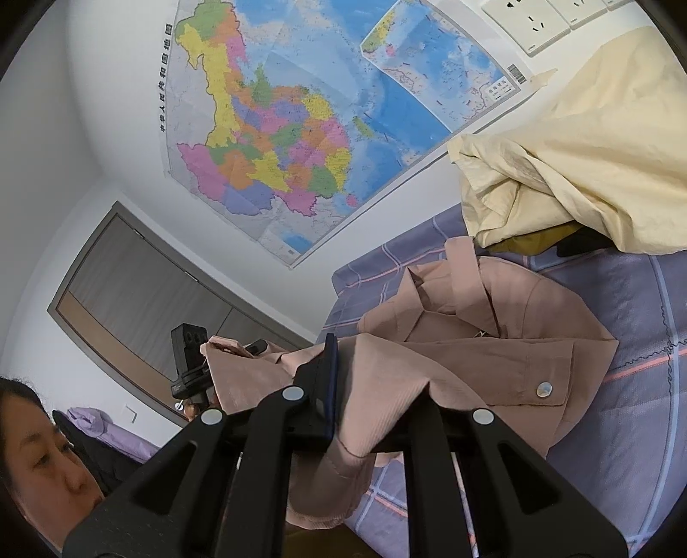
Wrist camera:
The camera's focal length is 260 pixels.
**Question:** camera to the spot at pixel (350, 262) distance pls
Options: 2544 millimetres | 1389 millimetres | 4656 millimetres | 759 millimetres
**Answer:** 759 millimetres

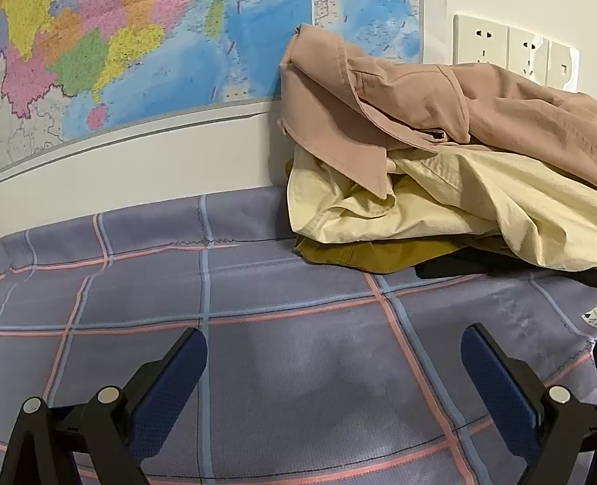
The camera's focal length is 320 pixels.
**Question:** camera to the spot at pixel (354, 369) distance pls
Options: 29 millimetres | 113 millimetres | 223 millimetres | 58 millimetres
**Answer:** 223 millimetres

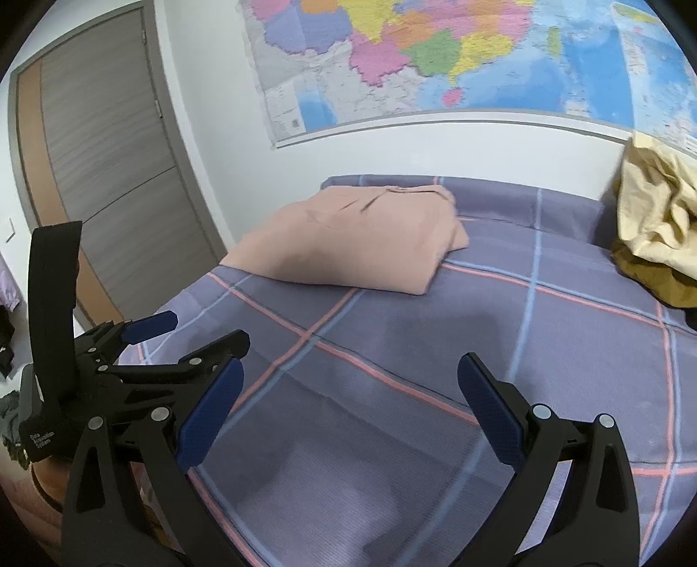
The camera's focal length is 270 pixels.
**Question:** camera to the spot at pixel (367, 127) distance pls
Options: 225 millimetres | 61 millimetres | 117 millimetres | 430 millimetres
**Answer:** 430 millimetres

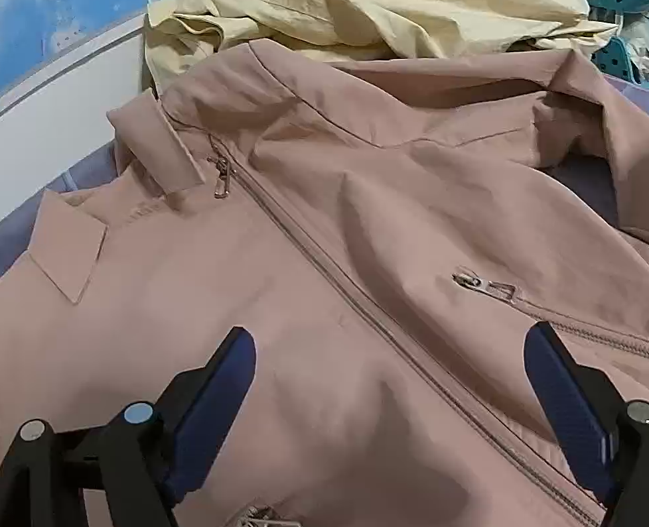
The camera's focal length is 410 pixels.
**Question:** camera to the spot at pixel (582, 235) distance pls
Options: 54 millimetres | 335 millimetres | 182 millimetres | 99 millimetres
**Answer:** 182 millimetres

